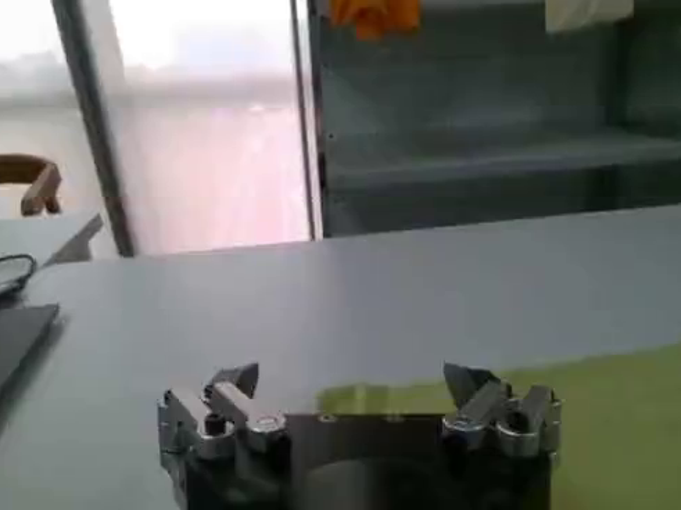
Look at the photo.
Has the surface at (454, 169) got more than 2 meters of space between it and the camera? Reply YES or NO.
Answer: NO
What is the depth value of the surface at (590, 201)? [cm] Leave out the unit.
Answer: 153.6
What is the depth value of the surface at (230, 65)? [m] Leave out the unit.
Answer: 1.469
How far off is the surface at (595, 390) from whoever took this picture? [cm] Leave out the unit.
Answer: 28.2
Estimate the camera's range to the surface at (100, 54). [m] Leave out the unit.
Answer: 1.428
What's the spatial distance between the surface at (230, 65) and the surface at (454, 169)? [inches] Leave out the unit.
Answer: 33.5
